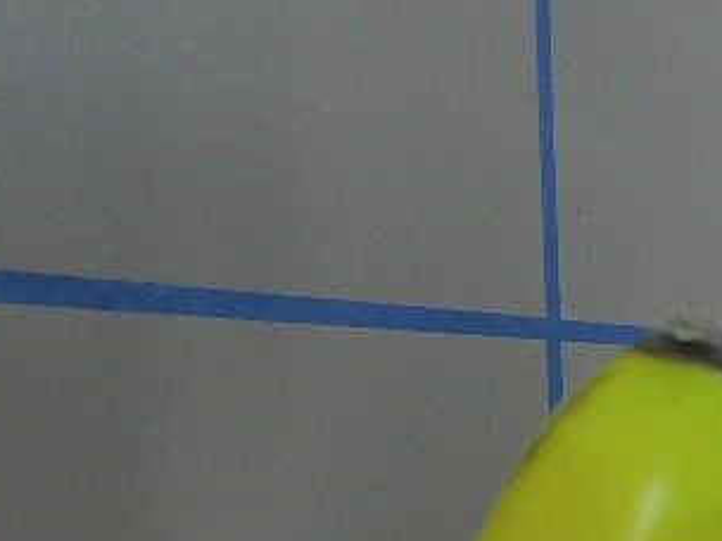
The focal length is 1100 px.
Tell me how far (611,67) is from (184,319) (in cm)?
28.0

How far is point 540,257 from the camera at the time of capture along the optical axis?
0.497m

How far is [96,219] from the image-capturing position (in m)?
0.356

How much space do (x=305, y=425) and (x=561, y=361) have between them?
15.0 cm

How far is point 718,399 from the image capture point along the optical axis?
14.1cm

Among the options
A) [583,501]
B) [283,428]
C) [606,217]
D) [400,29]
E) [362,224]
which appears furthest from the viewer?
[606,217]

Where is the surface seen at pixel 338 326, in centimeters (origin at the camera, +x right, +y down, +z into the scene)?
(-0.8, 2.1, 41.5)

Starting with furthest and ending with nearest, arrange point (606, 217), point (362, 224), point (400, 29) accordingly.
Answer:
point (606, 217) > point (400, 29) > point (362, 224)

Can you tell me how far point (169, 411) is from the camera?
36.3 centimetres

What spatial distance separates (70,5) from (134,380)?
12.1 cm

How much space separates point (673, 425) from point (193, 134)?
274 millimetres

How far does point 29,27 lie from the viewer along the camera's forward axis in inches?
13.80

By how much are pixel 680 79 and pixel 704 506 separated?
1.615ft

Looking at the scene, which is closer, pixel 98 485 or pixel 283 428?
pixel 98 485

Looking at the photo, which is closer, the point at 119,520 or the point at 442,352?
the point at 119,520

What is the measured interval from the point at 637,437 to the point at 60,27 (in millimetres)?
275

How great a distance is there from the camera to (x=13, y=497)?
0.324 m

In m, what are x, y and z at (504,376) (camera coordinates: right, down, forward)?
(0.062, 0.046, 0.471)

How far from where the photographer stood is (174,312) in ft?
1.211

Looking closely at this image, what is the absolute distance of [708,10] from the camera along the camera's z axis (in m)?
0.616

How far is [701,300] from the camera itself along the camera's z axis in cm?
57.7

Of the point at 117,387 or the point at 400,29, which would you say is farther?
the point at 400,29

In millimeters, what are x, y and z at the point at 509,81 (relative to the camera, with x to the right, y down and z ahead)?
(66, -83, 497)
